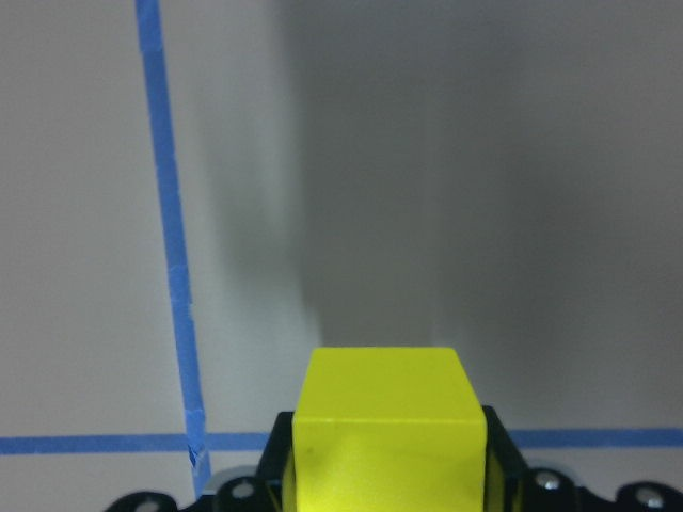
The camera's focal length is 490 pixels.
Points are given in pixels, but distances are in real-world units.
the spot at (508, 35) / the spot at (523, 22) distance: 0.3 inches
distance from camera to the spot at (498, 312): 8.5 inches
depth of the spot at (631, 101): 7.8 inches
